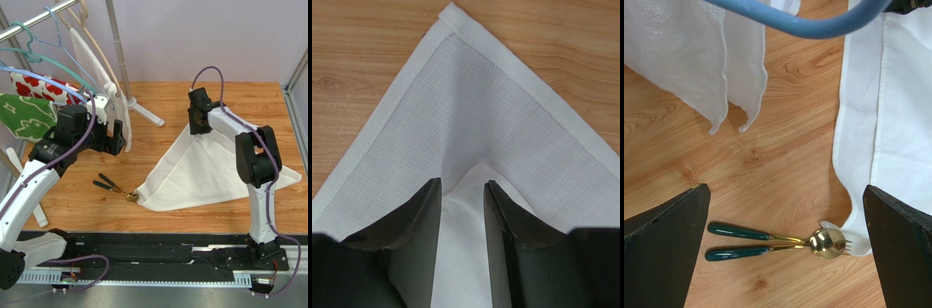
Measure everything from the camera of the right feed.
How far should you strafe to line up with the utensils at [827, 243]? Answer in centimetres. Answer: 5.5 centimeters to the right, approximately.
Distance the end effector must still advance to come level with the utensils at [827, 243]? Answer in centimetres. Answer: Around 7.3 centimeters to go.
